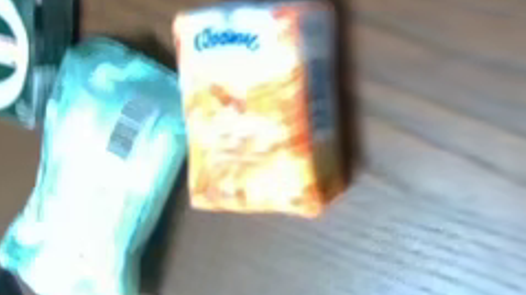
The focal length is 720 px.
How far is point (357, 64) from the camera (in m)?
0.257
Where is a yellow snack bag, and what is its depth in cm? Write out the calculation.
Position in the image: (256, 45)
Endpoints: (252, 0), (263, 211)
Apparent span = √((263 − 252)² + (211 − 0)²) = 211 px
Physical span ≈ 7.3 cm
Depth = focal length × physical span ÷ apparent span = 720 × 7.3 ÷ 211 = 24.9 cm
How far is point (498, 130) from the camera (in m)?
0.235
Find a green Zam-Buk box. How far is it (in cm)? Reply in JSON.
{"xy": [12, 12], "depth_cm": 30.6}
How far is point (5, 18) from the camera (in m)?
0.308
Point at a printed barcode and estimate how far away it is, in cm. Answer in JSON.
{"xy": [137, 108], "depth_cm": 28.0}
